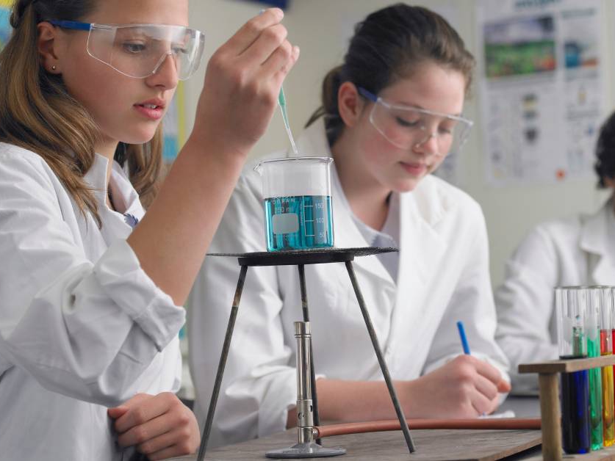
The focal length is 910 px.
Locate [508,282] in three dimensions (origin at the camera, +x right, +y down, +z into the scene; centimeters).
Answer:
(71, 18, 320)

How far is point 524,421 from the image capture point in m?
1.27

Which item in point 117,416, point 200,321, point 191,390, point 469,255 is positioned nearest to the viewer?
point 117,416

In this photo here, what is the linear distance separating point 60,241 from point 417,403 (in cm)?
84

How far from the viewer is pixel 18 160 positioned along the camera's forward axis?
46.8 inches

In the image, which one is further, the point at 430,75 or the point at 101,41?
the point at 430,75

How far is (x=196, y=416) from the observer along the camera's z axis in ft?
6.23

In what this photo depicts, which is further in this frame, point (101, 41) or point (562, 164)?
point (562, 164)

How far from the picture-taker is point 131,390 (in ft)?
3.47

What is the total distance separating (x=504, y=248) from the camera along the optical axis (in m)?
4.15

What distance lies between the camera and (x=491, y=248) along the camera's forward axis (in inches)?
164

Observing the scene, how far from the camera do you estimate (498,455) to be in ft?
3.48

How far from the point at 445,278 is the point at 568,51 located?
217 centimetres

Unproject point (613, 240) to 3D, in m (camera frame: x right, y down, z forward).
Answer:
(1.10, 0.04, 3.21)

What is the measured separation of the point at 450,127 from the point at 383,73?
0.65 ft

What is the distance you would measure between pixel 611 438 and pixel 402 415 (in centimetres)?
27

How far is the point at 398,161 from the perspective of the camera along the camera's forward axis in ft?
6.69

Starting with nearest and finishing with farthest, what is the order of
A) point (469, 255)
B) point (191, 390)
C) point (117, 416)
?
point (117, 416) → point (469, 255) → point (191, 390)

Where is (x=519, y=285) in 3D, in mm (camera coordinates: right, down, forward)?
(745, 193, 3173)

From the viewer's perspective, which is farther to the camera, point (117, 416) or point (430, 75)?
point (430, 75)

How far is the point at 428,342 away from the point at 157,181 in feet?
2.71

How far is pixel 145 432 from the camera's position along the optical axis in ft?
4.27

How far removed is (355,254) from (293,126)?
11.6ft
